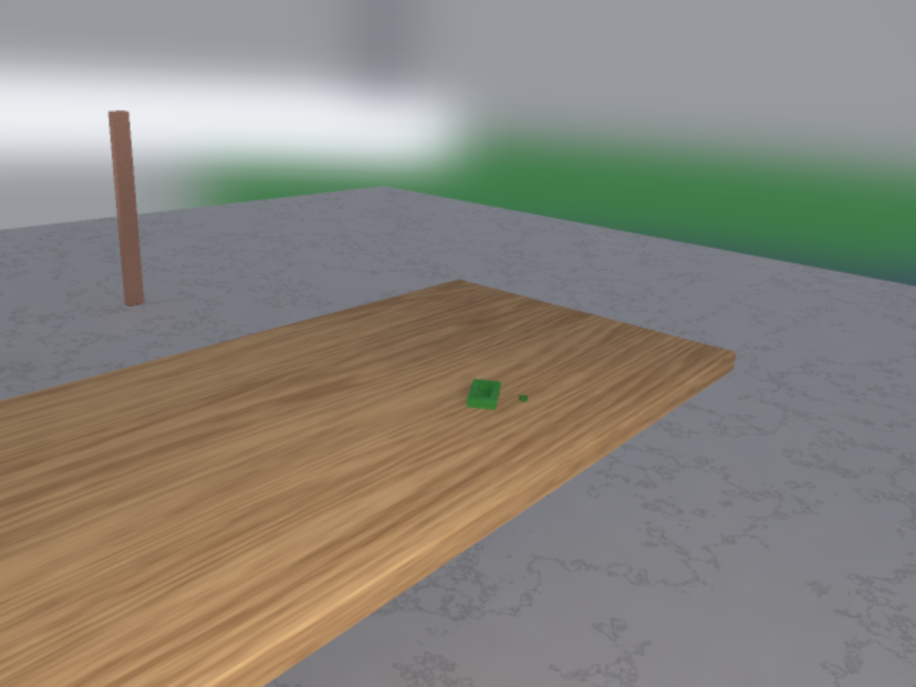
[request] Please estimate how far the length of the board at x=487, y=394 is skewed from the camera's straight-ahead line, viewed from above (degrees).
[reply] 7
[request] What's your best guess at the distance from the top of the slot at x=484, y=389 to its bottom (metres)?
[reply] 0.008
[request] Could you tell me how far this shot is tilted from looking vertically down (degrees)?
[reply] 71
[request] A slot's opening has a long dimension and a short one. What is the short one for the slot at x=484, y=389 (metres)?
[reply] 0.017
